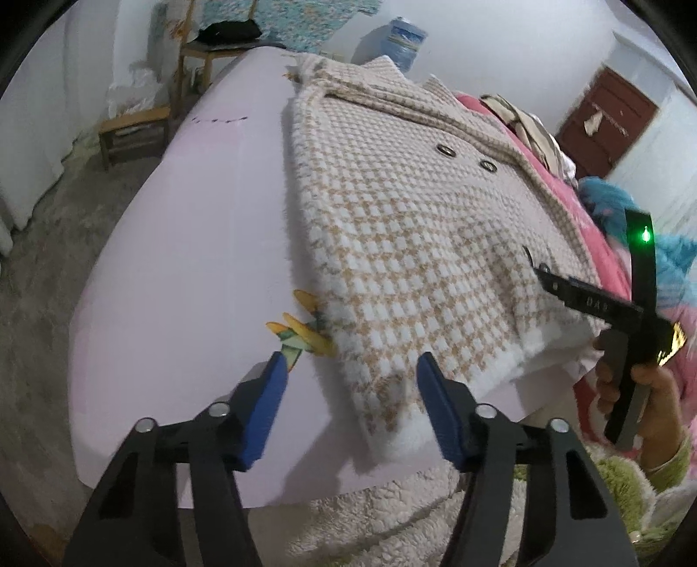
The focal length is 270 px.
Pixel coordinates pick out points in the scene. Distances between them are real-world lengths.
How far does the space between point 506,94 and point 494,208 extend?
6.947 ft

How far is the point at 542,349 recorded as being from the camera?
14.6 centimetres

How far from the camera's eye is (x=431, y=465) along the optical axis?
117 mm

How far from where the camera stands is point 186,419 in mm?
88

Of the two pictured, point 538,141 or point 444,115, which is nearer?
point 444,115

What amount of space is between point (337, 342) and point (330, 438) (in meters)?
0.044

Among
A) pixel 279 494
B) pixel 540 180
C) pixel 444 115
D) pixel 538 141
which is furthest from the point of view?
pixel 538 141

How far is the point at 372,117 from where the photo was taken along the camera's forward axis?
26.1 cm

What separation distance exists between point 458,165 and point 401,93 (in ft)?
0.532

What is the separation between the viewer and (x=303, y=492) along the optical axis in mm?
93

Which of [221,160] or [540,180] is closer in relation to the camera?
[221,160]

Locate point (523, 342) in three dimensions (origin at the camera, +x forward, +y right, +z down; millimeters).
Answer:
(147, 114, 30)

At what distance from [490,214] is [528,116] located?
0.704 m

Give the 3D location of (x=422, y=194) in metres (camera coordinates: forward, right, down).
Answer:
(0.193, 0.058, -0.078)

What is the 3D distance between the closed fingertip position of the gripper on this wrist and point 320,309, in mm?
31

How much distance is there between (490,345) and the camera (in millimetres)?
142

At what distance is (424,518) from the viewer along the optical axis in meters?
0.097

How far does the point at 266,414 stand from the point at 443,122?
0.393 meters

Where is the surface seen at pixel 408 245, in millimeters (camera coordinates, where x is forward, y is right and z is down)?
(155, 36, -29)

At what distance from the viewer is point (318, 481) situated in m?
0.097

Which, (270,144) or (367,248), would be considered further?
(270,144)

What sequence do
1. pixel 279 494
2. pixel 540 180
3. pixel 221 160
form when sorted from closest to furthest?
1. pixel 279 494
2. pixel 221 160
3. pixel 540 180

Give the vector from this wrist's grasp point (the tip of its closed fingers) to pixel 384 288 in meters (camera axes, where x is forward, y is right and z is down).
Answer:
(0.004, 0.019, -0.039)

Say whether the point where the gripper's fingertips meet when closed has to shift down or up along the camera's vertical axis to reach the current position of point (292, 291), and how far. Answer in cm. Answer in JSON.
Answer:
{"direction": "up", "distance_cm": 3.7}

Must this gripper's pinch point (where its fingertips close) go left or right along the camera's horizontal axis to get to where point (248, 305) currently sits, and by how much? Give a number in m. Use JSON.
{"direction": "left", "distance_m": 0.046}

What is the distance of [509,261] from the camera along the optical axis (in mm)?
173

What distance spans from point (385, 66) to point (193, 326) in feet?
1.896
